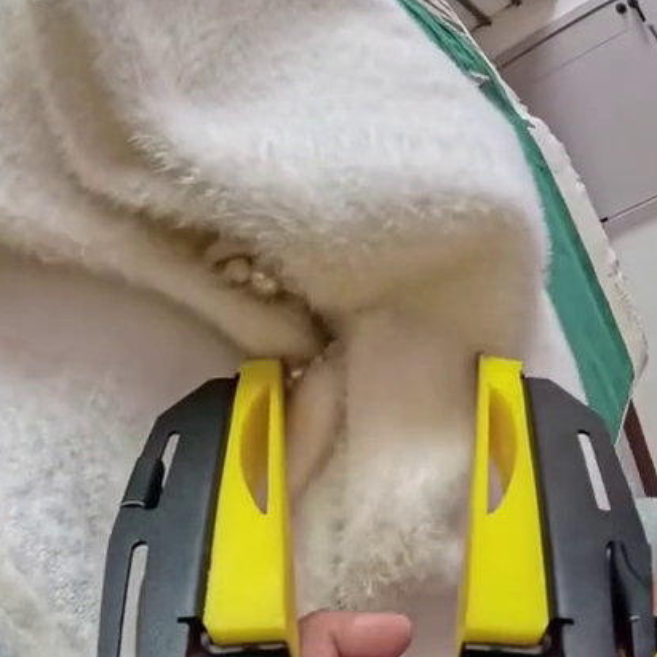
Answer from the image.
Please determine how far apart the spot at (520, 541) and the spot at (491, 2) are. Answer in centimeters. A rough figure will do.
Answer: 273
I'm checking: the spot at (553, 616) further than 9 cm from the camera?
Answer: No.
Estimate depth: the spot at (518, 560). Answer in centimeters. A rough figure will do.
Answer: 7
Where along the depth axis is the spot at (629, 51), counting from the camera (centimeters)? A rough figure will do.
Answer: 173
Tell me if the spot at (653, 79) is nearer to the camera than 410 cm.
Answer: Yes.
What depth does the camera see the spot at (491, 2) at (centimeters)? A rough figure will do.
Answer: 196
